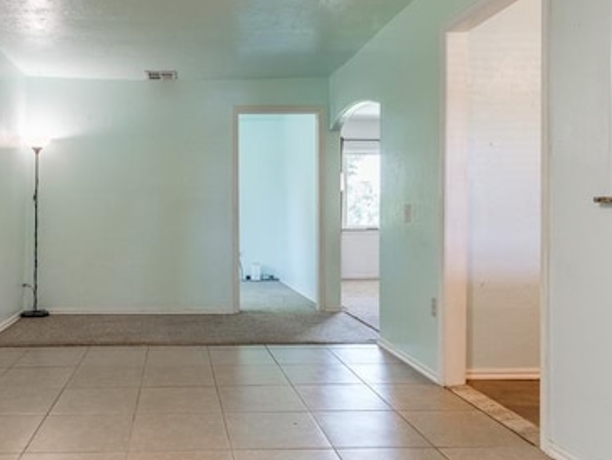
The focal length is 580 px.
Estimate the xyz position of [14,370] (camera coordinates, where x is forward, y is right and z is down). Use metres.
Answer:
(3.53, -1.84, 0.88)

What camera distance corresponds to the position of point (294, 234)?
7.66 meters

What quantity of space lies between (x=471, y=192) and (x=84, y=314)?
391 centimetres

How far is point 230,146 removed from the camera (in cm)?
586

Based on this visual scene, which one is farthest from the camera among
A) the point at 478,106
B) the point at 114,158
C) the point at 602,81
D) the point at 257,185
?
the point at 257,185

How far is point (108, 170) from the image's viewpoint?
5702 mm

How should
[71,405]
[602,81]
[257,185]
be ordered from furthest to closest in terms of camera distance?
[257,185] → [71,405] → [602,81]

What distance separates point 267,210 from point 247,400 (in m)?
5.97

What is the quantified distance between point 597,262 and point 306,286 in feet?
16.6

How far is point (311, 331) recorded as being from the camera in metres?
4.94

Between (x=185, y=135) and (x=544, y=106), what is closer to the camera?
(x=544, y=106)

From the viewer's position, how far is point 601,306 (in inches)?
85.6

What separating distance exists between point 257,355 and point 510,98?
93.0 inches

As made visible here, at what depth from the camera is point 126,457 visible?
229 cm

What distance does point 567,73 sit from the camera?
2.36m

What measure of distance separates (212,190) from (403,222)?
2.49 metres

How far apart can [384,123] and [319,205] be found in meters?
1.90

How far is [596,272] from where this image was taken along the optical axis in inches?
86.6

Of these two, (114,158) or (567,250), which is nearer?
(567,250)

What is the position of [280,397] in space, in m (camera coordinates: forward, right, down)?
(3.15, -0.14, 0.90)

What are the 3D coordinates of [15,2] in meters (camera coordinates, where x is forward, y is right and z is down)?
(3.55, -1.87, -1.46)

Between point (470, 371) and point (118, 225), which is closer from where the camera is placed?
point (470, 371)

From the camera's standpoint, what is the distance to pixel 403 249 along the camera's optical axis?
400 centimetres
